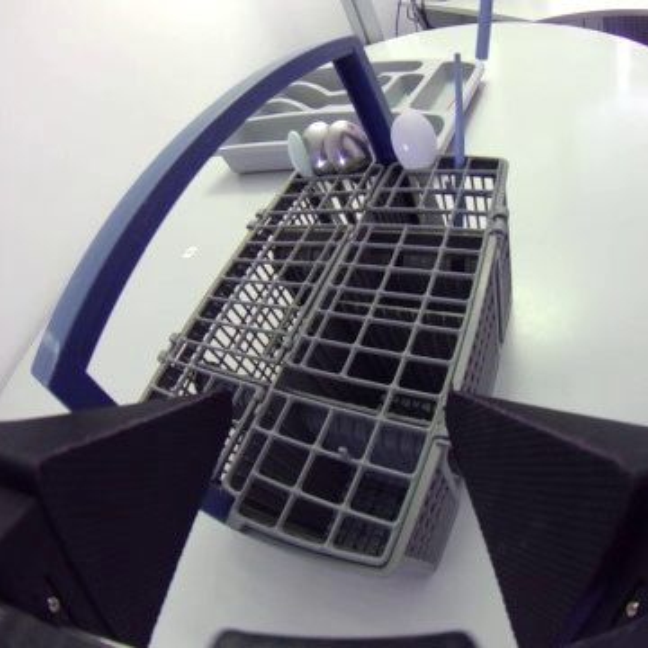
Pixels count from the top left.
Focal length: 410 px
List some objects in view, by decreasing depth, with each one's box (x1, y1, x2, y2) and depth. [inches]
1. metal spoon: [302, 121, 333, 175]; 9.9 in
2. metal spoon: [324, 121, 371, 173]; 9.8 in

